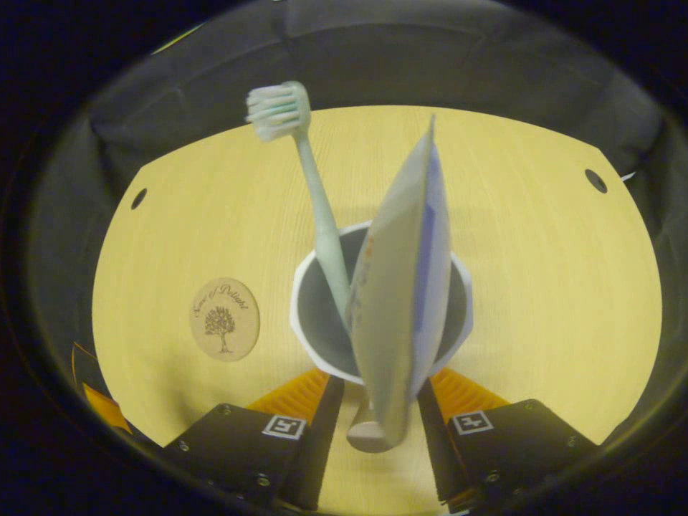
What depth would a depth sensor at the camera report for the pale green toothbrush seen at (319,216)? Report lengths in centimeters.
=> 10.2
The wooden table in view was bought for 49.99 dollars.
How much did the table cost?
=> 49.99 dollars
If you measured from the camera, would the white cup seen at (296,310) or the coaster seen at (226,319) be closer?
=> white cup
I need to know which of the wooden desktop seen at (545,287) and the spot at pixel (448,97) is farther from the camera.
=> spot at pixel (448,97)
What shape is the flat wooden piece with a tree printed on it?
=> Round
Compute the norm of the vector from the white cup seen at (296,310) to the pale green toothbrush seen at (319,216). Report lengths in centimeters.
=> 4.9
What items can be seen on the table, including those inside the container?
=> Toothbrush, tube, cup, coaster
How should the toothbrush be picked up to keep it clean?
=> By the handle, avoiding the bristles
